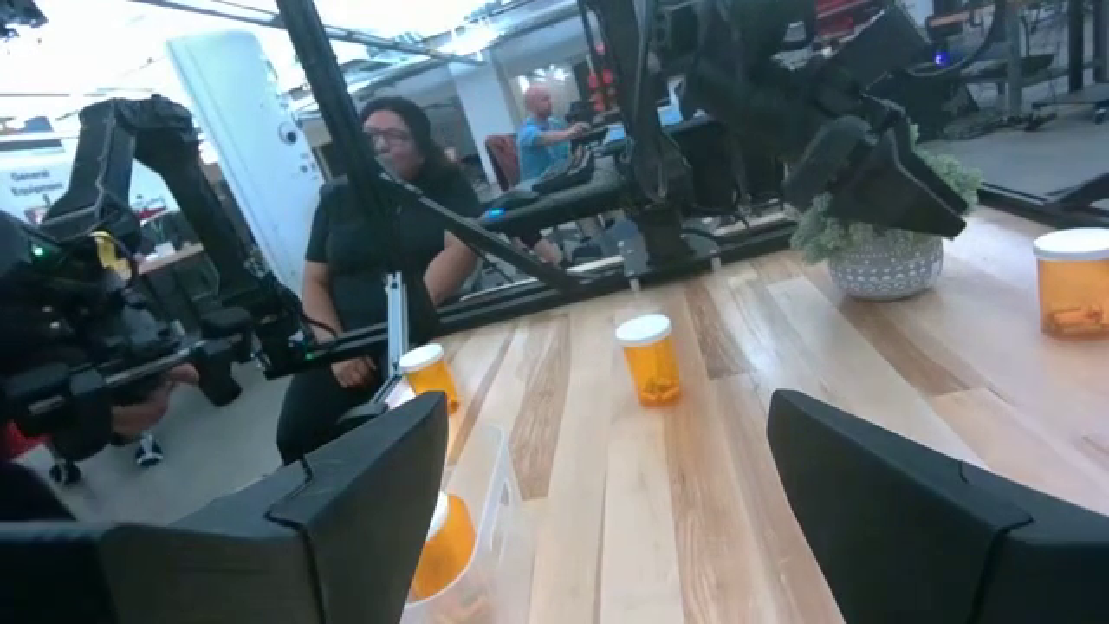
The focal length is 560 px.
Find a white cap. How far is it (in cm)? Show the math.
Pixel: (645, 330)
Endpoints: (616, 339), (669, 322)
Span in pixels = √((669 - 616)² + (339 - 322)²) = 56 px
True span ≈ 4.4 cm
Distance from the camera = focal length · true span / span in pixels = 560 · 4.4 / 56 = 44.0 cm
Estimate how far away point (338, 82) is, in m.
0.703
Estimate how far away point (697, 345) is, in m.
0.544
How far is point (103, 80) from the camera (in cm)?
394.1
